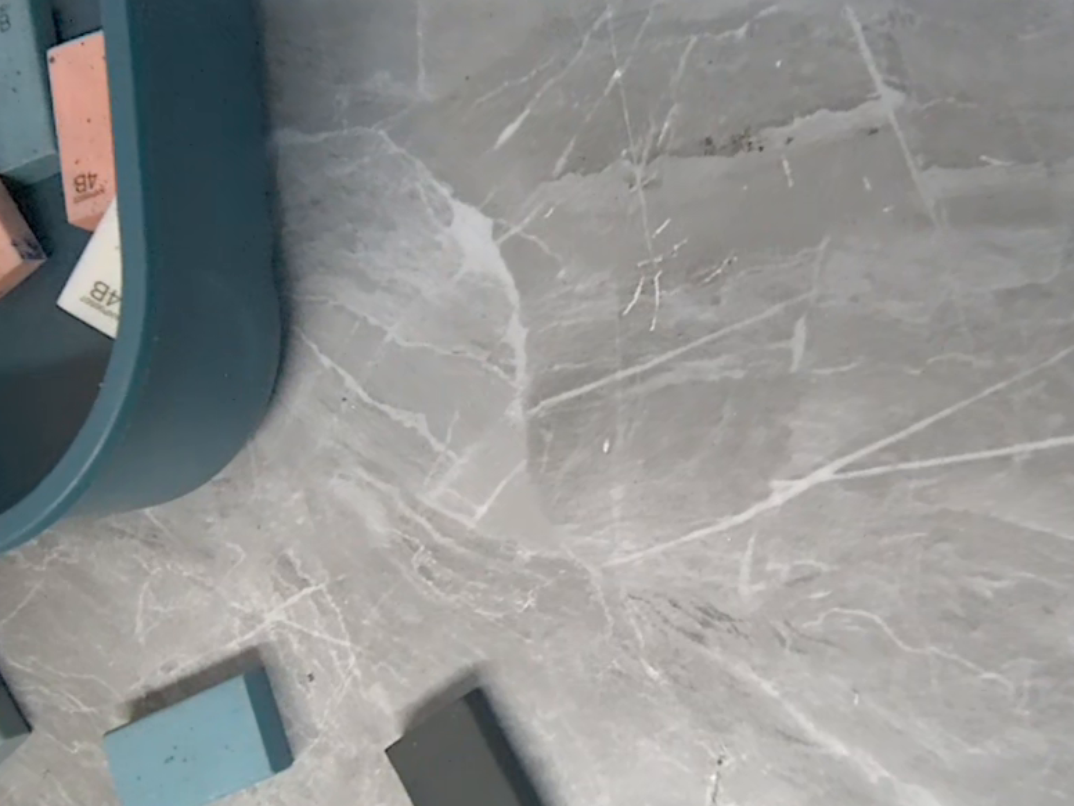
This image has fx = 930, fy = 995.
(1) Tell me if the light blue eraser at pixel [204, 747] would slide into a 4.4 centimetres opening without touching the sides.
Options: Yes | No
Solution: Yes
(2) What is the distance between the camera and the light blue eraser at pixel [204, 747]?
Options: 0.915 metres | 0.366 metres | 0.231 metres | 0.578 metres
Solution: 0.231 metres
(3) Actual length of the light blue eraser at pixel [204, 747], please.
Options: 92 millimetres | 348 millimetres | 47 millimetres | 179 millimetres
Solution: 47 millimetres
